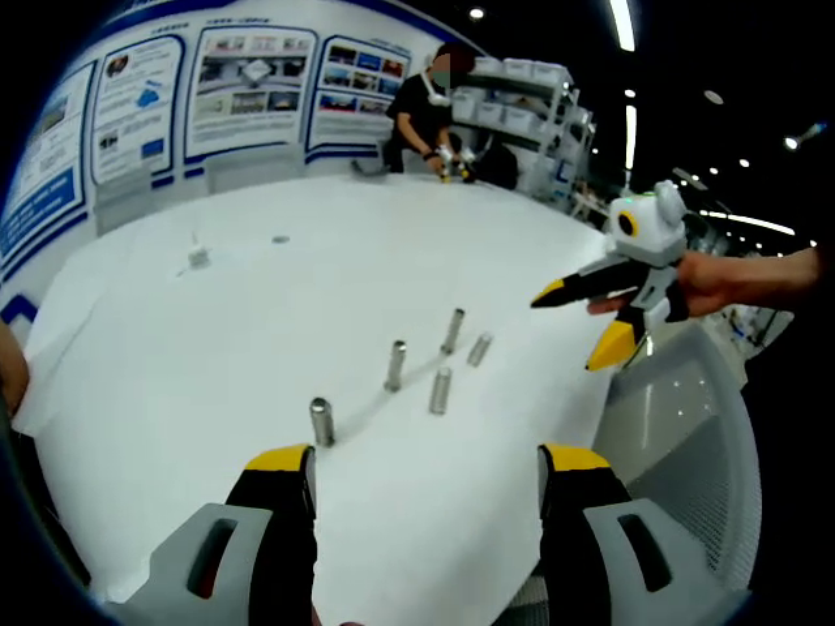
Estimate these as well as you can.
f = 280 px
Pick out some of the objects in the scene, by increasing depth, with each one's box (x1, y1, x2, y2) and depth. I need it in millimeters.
1. metal cylinder: [309, 398, 335, 447]; 172 mm
2. metal cylinder: [384, 340, 406, 393]; 255 mm
3. metal cylinder: [429, 366, 451, 415]; 271 mm
4. metal cylinder: [441, 309, 464, 355]; 314 mm
5. metal cylinder: [467, 333, 493, 366]; 319 mm
6. small white plastic object: [188, 244, 209, 270]; 333 mm
7. white storage bin: [504, 107, 538, 136]; 1939 mm
8. white storage bin: [476, 102, 505, 127]; 2082 mm
9. white storage bin: [453, 87, 484, 121]; 2097 mm

